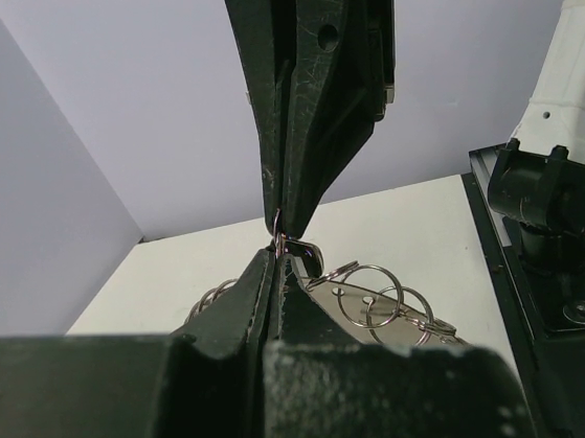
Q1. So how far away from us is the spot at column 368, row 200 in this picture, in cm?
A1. 73.4 centimetres.

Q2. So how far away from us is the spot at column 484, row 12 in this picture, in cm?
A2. 59.5 centimetres.

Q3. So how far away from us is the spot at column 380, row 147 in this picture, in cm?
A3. 74.7 centimetres.

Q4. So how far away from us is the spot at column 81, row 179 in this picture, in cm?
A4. 84.0 centimetres.

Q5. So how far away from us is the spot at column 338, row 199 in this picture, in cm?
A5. 82.8 centimetres.

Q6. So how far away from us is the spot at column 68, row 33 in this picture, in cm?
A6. 72.9 centimetres.

